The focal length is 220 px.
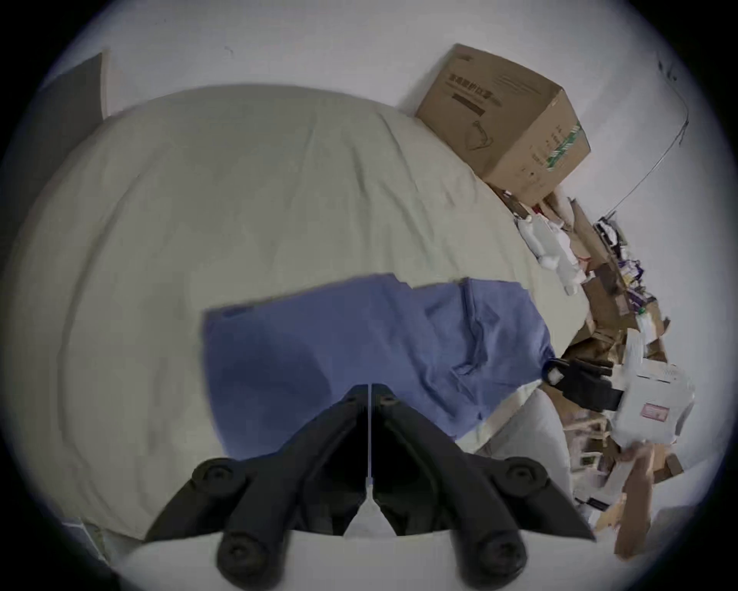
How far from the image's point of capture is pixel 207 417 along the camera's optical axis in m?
0.112

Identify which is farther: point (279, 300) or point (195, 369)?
point (279, 300)

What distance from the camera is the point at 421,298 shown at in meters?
0.232

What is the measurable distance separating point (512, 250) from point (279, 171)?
496 mm

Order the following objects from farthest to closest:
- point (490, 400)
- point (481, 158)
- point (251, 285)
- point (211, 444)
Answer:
point (481, 158) > point (490, 400) > point (251, 285) > point (211, 444)

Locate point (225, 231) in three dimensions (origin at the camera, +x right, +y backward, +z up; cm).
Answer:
(-13.8, -17.4, 6.2)

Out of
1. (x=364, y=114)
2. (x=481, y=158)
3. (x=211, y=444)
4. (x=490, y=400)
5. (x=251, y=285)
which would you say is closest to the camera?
(x=211, y=444)

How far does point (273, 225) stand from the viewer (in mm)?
199

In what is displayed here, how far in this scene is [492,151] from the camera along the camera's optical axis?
0.584 meters

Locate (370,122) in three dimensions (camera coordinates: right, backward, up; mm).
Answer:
(3, -458, 456)

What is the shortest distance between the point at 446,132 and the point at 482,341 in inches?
36.56

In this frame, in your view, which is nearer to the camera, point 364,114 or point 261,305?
point 261,305

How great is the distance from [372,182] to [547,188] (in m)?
1.006

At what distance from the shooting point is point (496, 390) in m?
0.219

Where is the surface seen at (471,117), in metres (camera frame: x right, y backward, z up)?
(0.403, -0.612, 0.706)

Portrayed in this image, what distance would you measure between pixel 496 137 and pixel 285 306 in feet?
2.822

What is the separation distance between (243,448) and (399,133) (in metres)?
0.704

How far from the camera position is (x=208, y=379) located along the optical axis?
12.4cm

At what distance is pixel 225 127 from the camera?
9.71 inches

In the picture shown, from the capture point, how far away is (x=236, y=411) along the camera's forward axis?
0.408ft

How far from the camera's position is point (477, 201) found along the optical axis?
0.470 metres

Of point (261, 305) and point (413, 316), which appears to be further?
point (413, 316)

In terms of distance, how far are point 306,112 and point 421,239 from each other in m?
0.412
